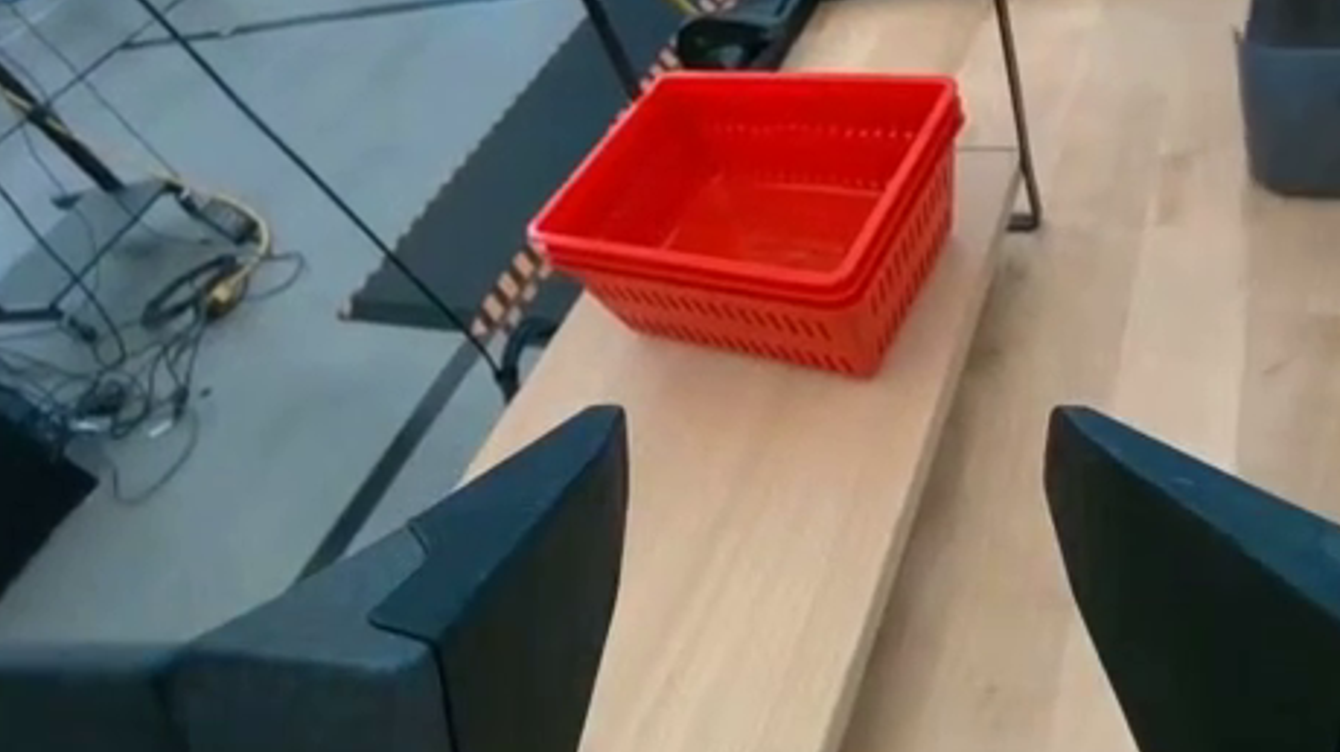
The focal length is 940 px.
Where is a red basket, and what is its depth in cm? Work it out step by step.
Pixel: (744, 220)
Endpoints: (557, 195), (949, 231)
Size in pixels = sqrt((949 - 557)^2 + (231 - 195)^2) = 394 px
Physical size ≈ 17.7 cm
Depth = focal length * physical size / size in pixels = 940 * 17.7 / 394 = 42.2 cm
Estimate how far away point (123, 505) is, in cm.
215.0
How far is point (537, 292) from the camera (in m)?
2.131
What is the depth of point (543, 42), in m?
3.157
